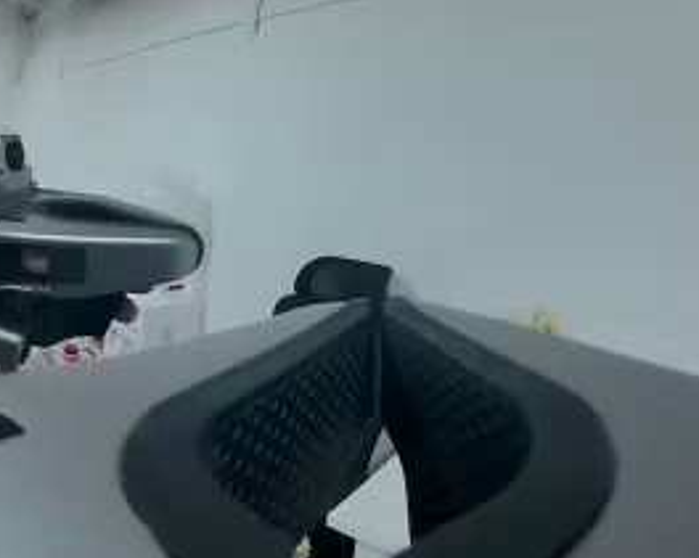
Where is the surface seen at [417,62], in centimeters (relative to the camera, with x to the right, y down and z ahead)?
(21.9, -69.2, 115.7)

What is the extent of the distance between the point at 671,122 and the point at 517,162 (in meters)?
0.433

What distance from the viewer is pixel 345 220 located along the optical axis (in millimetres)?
1367

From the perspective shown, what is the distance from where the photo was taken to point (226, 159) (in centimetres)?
168.0

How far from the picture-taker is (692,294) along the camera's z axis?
846 millimetres

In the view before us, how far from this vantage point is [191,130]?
1.819m

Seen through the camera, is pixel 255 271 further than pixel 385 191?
Yes

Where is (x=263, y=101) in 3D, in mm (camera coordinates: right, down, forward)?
(-374, -710, 1543)

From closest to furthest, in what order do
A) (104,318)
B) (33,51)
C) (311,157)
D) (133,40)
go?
(104,318), (311,157), (133,40), (33,51)

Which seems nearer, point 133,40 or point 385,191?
point 385,191

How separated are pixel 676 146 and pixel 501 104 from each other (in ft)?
1.637

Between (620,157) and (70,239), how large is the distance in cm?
113.1

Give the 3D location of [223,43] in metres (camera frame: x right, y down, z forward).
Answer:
(-0.647, -1.090, 1.678)

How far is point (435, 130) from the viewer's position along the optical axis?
115.6 centimetres

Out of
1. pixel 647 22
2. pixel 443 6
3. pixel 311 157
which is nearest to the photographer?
pixel 647 22

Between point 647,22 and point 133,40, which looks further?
point 133,40

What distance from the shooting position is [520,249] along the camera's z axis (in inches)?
42.08

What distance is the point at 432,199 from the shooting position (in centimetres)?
119.0

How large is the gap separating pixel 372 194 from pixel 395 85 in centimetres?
37.6

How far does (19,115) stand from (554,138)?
5396mm

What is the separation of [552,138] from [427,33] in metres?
0.553

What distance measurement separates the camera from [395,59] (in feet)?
3.933

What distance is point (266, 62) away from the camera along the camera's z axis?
152.7 centimetres
